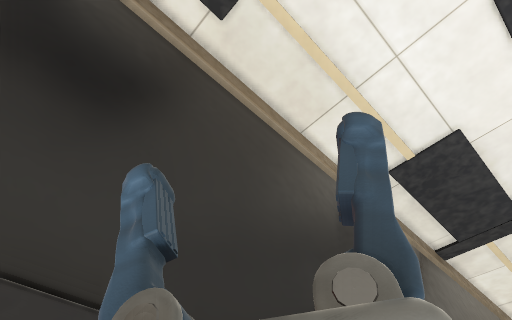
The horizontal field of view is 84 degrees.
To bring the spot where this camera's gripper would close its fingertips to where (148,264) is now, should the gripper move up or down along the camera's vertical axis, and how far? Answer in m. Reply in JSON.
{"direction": "down", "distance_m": 0.032}

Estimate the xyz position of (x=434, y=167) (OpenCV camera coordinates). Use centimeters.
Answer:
(85.8, 3.6, 137.9)

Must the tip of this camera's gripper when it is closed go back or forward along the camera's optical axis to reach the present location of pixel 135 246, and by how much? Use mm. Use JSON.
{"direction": "back", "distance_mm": 33}

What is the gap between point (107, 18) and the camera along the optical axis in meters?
0.764

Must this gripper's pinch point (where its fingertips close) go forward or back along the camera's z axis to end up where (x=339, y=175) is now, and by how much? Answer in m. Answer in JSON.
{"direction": "back", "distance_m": 0.034}

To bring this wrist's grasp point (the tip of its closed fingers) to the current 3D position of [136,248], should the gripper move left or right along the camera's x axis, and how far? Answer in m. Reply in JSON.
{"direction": "left", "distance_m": 0.034}

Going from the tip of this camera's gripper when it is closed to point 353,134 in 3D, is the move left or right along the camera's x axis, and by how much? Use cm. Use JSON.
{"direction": "right", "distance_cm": 3.7}

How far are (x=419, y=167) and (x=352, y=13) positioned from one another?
810mm

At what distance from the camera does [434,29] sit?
1.008m

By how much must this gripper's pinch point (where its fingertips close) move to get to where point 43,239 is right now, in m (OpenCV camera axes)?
(-0.267, 0.102, 0.242)

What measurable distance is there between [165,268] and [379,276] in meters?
0.460

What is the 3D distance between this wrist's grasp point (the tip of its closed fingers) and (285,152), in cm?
98.4

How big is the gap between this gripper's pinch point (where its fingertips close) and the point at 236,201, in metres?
0.586

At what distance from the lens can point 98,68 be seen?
0.625 m

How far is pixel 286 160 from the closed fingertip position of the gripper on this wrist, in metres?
0.946

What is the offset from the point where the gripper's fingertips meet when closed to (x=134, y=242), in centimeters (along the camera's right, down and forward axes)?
(-3.6, 2.7, -3.2)

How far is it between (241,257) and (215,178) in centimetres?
19.7

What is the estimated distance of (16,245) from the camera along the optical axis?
34.1cm

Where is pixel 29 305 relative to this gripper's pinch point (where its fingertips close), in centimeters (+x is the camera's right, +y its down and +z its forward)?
(-23.6, 15.4, 18.0)

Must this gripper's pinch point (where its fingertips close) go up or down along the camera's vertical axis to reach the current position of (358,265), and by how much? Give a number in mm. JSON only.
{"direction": "down", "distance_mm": 24}
